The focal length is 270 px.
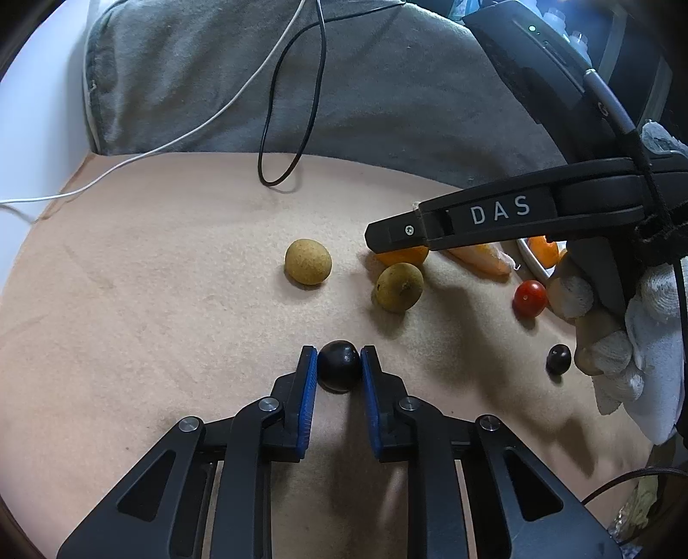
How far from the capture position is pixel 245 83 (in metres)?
0.178

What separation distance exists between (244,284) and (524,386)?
0.631ft

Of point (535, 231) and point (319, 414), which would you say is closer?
point (535, 231)

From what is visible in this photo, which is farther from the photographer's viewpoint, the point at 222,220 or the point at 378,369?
the point at 222,220

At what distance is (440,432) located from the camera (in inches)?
2.51

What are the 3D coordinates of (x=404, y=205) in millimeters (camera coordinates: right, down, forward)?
(59, -73, 226)

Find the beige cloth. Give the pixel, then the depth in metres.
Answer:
(150, 301), 0.119 metres

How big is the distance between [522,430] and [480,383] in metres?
0.047

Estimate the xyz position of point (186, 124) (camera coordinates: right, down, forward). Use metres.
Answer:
(-0.154, -0.162, 0.198)

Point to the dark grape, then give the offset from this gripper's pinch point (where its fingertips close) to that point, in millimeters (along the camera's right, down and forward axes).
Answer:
(339,366), offset (0, 0, -19)

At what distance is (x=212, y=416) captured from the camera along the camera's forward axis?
0.096 meters

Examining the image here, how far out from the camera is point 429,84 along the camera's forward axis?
0.610 feet

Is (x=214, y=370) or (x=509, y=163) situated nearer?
(x=214, y=370)

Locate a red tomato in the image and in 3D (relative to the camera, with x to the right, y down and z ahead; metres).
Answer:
(529, 298), at (0.148, 0.010, 0.168)

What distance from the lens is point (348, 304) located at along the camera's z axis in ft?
0.491

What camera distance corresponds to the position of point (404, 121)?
221mm

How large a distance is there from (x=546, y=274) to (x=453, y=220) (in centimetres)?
17.8

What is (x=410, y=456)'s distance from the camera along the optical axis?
0.065m

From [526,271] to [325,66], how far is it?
0.901ft

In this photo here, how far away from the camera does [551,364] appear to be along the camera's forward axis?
0.148 meters
